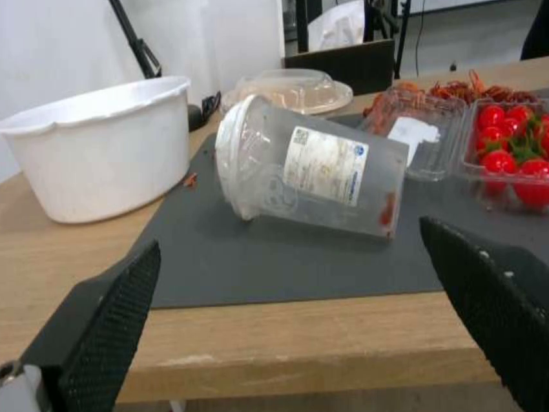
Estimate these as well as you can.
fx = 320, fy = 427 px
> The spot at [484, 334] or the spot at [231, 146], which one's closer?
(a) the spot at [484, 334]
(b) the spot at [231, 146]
(a) the spot at [484, 334]
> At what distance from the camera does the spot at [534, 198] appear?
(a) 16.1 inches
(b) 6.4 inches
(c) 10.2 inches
(c) 10.2 inches
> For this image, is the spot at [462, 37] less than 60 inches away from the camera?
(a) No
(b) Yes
(a) No
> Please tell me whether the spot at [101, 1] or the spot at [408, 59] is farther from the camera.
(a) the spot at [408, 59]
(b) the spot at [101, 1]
(a) the spot at [408, 59]
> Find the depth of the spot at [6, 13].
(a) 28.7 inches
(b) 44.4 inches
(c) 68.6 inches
(a) 28.7 inches
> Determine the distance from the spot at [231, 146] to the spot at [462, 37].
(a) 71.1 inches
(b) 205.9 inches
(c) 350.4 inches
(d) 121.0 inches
(d) 121.0 inches
